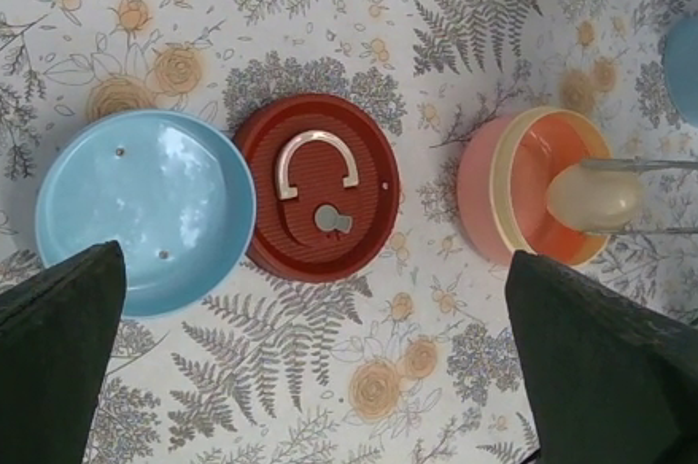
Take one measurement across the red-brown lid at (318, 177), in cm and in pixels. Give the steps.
Real size ≈ 11.3 cm
Edges: (309, 94), (330, 280)
Apparent size = √((330 - 309)² + (280 - 94)²) = 187 px
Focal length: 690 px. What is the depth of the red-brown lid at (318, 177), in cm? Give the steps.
Distance = focal length · real size / apparent size = 690 · 11.3 / 187 = 41.7 cm
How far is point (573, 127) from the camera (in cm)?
49.3
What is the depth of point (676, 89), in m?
0.61
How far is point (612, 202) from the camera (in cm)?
47.3
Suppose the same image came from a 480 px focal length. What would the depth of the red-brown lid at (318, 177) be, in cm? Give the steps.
Distance = focal length · real size / apparent size = 480 · 11.3 / 187 = 29.0 cm
